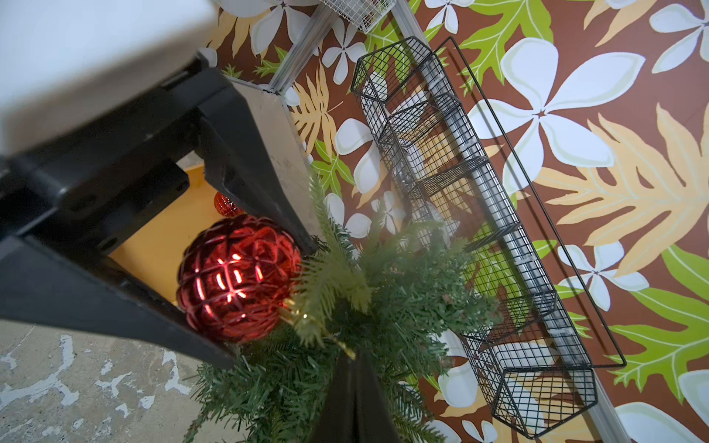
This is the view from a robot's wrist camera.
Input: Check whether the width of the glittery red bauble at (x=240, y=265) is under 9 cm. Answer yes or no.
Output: yes
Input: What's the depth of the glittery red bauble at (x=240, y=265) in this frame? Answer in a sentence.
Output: The camera depth at the glittery red bauble at (x=240, y=265) is 9.9 cm.
